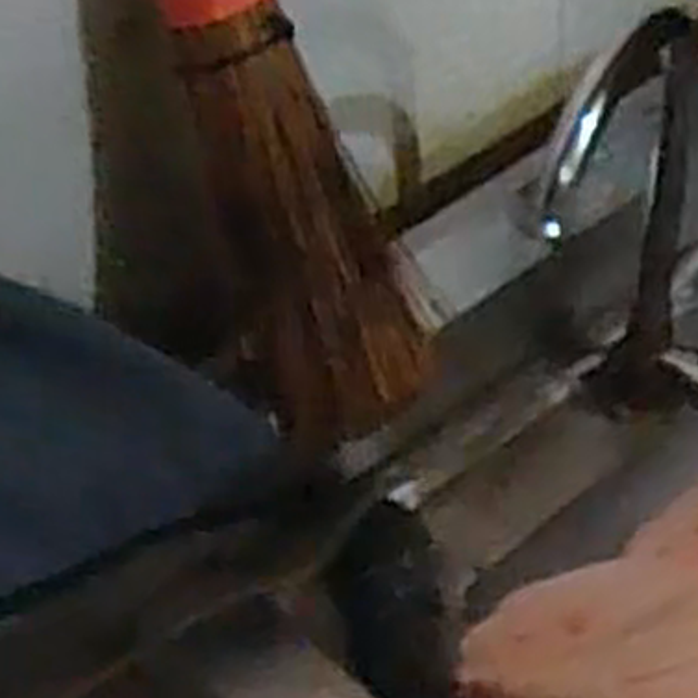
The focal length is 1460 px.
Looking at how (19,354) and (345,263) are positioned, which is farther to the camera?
(345,263)

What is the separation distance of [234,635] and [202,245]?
0.185m

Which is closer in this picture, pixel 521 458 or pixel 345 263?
pixel 345 263

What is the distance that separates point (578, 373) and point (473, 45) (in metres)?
0.197

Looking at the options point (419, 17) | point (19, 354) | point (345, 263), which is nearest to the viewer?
point (19, 354)

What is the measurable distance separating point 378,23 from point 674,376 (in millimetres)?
256

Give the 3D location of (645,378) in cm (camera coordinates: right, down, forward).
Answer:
(17.0, 1.7, 82.5)

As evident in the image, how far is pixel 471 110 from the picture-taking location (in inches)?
34.19

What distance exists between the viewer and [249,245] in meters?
0.646

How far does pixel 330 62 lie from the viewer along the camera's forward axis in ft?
2.481

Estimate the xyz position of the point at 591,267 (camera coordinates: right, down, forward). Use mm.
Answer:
(144, -48, 862)

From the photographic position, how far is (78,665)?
64.3cm

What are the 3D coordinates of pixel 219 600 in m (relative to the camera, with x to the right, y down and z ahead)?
(-0.061, 0.119, 0.695)

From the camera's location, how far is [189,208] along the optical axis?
2.206ft

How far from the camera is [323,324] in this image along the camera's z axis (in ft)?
2.126

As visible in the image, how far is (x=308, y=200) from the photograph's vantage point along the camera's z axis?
2.077ft

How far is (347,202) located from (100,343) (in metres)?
0.126

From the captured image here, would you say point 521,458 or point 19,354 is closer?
point 19,354

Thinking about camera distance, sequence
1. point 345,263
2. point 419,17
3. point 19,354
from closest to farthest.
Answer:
1. point 19,354
2. point 345,263
3. point 419,17

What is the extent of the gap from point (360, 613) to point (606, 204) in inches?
10.52

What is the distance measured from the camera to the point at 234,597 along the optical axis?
70.1 cm

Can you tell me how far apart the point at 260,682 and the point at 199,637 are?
0.039 metres

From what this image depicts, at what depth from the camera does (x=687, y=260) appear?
2.895 feet
